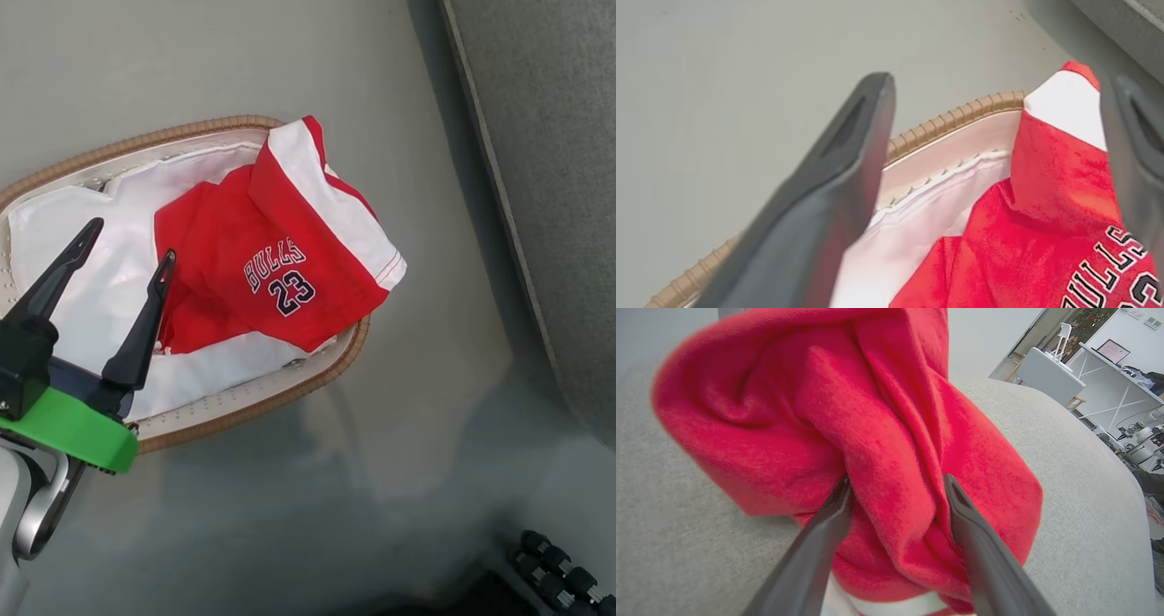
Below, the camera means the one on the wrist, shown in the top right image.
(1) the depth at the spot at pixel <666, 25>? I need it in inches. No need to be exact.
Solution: 20 in
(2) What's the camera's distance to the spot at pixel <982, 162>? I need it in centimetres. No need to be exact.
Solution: 34 cm
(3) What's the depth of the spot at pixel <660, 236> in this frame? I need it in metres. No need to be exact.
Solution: 0.41 m
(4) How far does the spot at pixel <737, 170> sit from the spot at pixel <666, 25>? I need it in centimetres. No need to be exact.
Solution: 18 cm
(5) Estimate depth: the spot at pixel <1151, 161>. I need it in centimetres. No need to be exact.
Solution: 8 cm
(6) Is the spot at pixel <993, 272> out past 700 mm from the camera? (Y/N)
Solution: N
